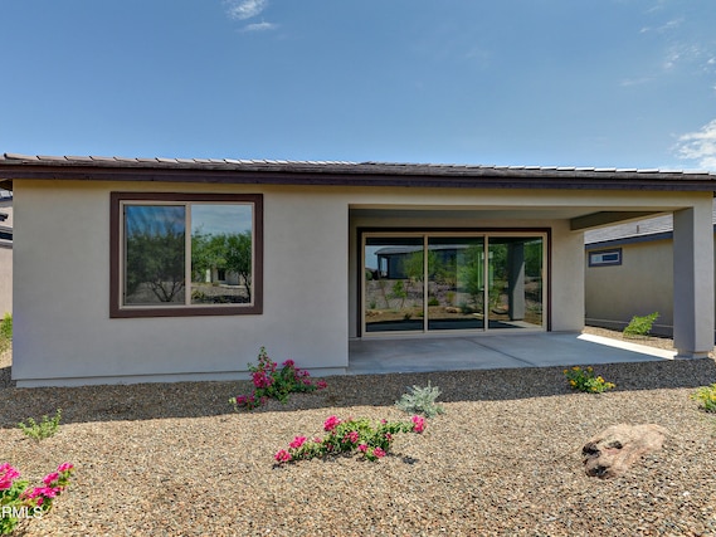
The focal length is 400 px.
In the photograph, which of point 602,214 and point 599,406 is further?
point 602,214

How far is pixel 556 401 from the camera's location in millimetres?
5146

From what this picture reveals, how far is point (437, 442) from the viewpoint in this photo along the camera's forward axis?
3.88 m

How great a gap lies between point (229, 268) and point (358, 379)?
8.55 feet

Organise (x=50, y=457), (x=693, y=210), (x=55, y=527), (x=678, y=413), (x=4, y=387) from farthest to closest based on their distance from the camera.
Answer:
(x=693, y=210) > (x=4, y=387) > (x=678, y=413) > (x=50, y=457) > (x=55, y=527)

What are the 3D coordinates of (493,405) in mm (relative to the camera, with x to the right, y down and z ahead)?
(1698, 1715, 5042)

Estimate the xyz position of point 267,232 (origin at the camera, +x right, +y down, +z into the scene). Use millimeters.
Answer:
(-1381, -556, 6106)

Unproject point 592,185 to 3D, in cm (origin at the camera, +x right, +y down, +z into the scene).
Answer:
(386, -137, 667)

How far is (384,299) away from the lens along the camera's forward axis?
1001cm

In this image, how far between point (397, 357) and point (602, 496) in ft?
16.0

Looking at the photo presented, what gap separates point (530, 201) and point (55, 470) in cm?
704

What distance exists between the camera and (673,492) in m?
2.67

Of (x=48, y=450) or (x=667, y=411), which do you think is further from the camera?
(x=667, y=411)

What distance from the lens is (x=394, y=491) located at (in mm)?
2952

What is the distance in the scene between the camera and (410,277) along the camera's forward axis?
399 inches

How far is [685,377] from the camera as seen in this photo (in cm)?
623

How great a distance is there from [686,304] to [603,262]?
724cm

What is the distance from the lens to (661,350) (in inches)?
326

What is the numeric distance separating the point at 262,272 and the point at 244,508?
3.78m

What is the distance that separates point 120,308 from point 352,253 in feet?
17.5

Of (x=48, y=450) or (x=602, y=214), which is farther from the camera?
(x=602, y=214)

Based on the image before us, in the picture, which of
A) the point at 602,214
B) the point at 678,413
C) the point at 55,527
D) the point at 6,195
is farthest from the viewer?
the point at 6,195

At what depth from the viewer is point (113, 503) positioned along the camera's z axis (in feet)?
9.20
